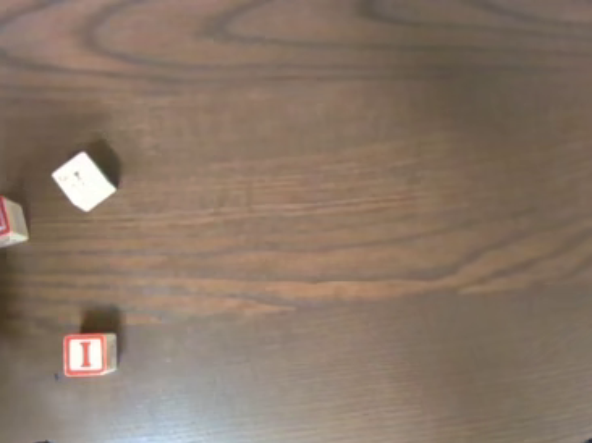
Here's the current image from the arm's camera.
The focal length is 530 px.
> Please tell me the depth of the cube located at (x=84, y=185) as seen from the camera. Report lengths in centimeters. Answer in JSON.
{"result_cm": 40.0}
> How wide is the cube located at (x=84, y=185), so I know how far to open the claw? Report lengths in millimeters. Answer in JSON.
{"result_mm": 32}
